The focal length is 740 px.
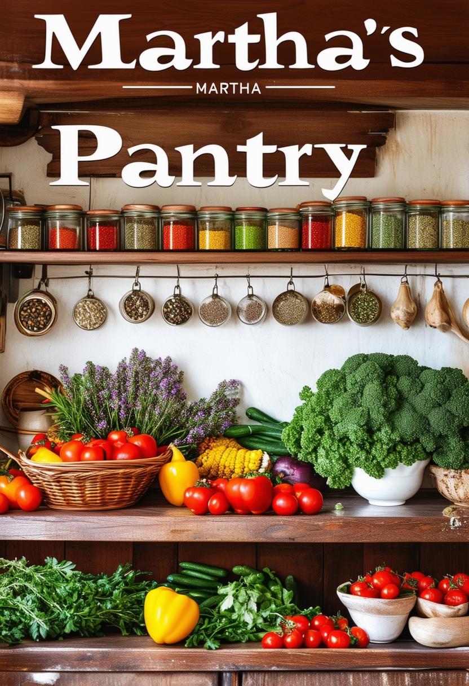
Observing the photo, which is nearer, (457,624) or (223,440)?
(457,624)

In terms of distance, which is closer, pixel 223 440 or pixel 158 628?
pixel 158 628

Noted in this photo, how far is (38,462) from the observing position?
2.16 meters

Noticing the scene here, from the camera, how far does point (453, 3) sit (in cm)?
223

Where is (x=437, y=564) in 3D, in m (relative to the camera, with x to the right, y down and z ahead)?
(0.69, 0.75, 2.51)

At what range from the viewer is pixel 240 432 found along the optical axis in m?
2.47

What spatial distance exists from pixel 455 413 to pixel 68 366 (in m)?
1.31

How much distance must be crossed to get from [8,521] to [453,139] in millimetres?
1929

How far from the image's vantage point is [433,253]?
227 centimetres

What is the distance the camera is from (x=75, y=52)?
2209mm

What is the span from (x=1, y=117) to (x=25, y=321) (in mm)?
667

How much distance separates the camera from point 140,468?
2189mm

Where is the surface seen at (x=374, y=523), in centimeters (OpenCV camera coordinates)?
(41, 52, 216)

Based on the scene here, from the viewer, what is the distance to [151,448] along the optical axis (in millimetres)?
2266

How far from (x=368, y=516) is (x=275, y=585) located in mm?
404

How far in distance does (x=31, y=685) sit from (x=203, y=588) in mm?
600

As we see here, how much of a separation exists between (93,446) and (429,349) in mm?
1207

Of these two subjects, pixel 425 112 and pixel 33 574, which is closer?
pixel 33 574

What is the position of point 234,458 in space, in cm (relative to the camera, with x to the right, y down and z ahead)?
(0, 37, 237)

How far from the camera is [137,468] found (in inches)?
86.0

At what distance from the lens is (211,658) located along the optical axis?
2.04 m
